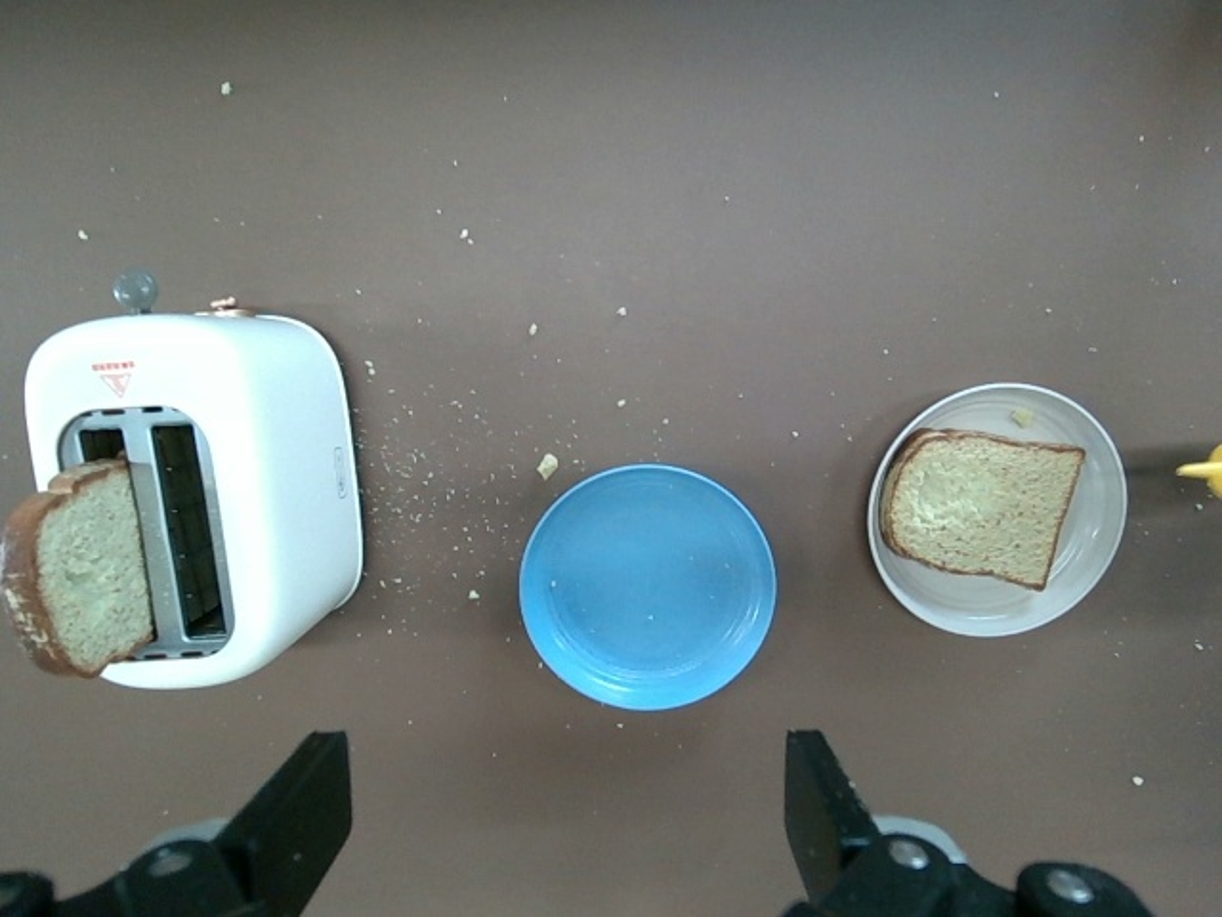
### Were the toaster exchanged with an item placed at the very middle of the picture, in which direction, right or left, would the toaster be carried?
Right.

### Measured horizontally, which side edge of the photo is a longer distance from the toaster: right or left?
Right.

